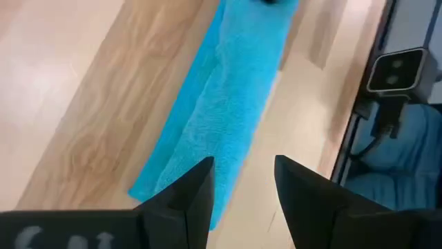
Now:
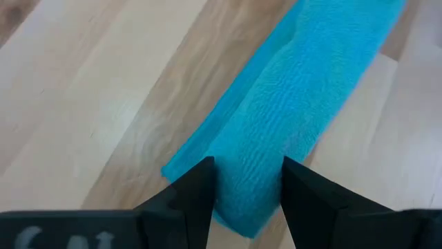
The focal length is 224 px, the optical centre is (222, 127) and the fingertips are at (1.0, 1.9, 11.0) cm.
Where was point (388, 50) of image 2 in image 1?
[280, 66]
